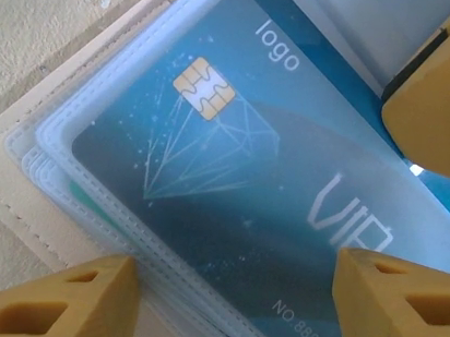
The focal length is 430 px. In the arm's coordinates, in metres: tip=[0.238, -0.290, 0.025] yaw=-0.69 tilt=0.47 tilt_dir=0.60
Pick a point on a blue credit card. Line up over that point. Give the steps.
Blue credit card: at (249, 149)
Where the gripper would land: (231, 264)
Offset right in the image ~ 0.003 m
Offset up in the image ~ 0.026 m
Image right, in the arm's axes = (cos(yaw), sin(yaw)) = (cos(-0.69), sin(-0.69)) = (0.771, -0.637)
Image up, in the arm's axes = (-sin(yaw), cos(yaw)) = (0.637, 0.771)
Move = offset right * image right + offset up * image up = 0.003 * (0.771, -0.637) + 0.026 * (0.637, 0.771) = (0.019, 0.018) m
Goal = tip + move = (0.238, -0.290) + (0.019, 0.018) = (0.257, -0.272) m
Distance to move = sqrt(0.019**2 + 0.018**2) = 0.026 m
Already lined up (within 0.02 m)? 0.026 >= 0.02, so no
